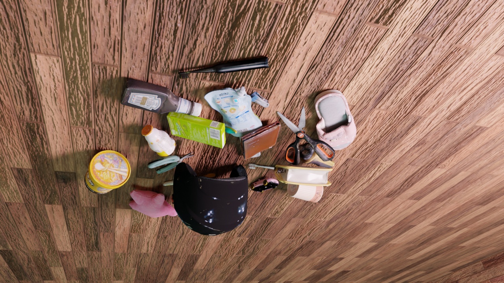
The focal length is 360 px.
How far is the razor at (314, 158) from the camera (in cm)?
118.3
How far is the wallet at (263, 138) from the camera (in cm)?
104.5
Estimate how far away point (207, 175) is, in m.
1.254
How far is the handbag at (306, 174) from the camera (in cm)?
116.9
